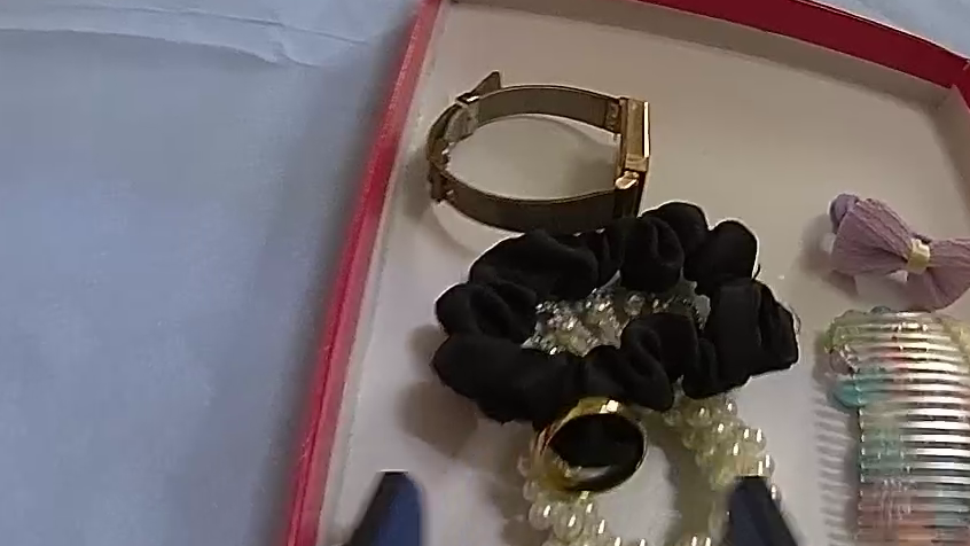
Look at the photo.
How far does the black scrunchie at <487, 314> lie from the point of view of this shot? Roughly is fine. The black scrunchie at <487, 314> sits about 6 in away.
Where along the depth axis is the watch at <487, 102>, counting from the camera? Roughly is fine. I'd say 8 in.
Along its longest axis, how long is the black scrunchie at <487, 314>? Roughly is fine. 3 in, roughly.
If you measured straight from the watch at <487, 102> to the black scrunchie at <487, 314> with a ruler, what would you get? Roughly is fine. ~3 in
